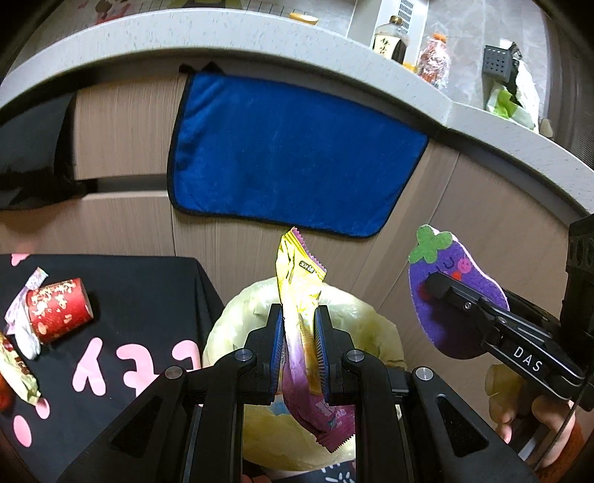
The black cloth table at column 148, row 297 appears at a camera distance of 23.8 cm.
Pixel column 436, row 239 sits 14.9 cm from the camera.
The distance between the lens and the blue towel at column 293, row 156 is 27.9 cm.
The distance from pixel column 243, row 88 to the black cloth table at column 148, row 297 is 27.6 cm.
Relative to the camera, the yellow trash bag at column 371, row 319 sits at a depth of 29.0 cm.
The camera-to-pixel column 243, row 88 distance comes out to 20.8 cm.
